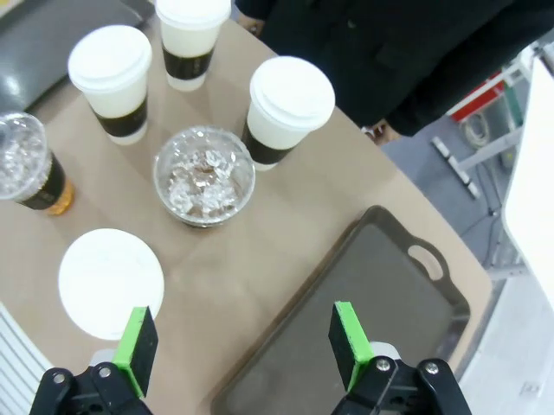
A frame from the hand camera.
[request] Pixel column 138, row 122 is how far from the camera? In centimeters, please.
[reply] About 36.5cm
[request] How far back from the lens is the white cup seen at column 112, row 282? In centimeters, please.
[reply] About 21.7cm
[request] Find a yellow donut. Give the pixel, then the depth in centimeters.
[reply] Can't see any yellow donut
